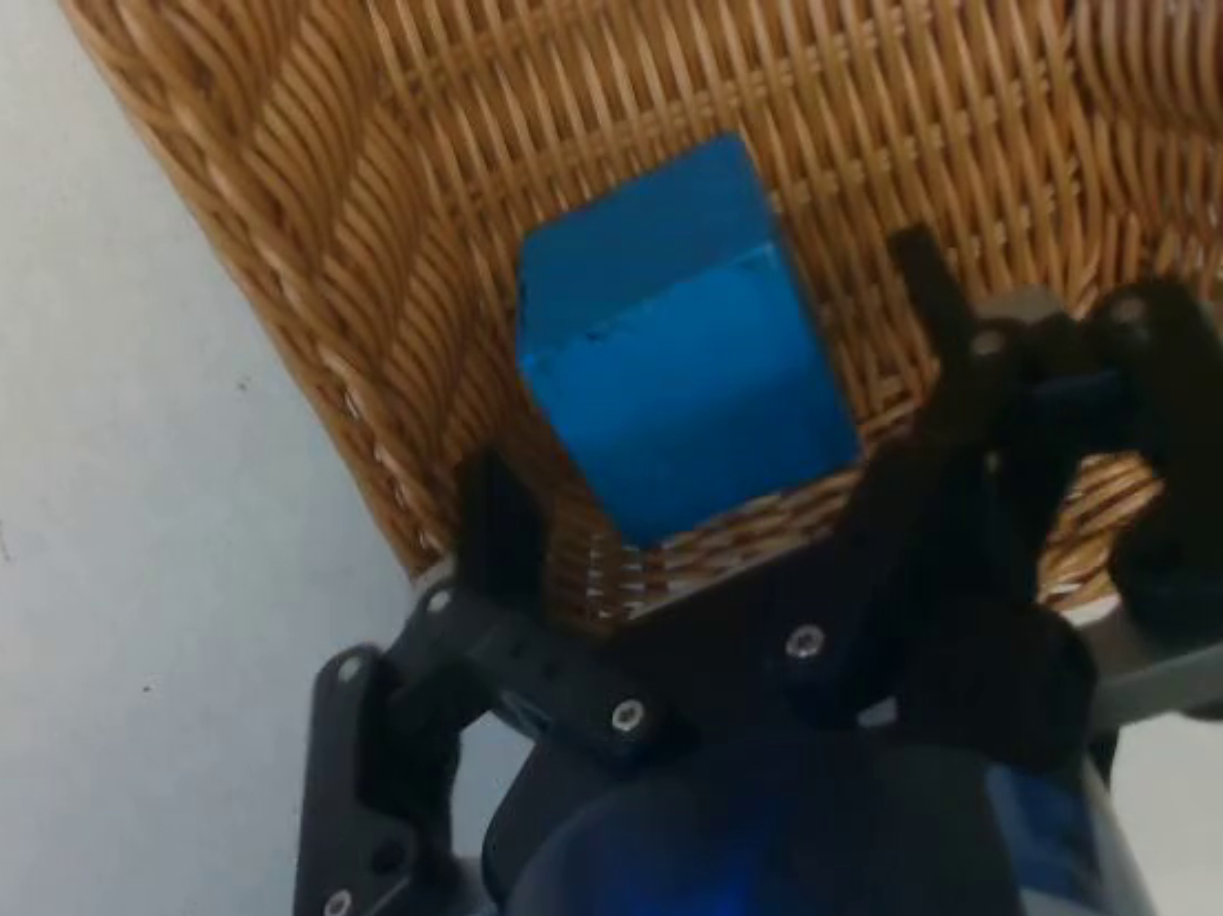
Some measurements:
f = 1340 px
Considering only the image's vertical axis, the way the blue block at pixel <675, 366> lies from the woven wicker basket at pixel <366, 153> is down.
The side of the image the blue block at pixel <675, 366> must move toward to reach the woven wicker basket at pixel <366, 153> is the left.
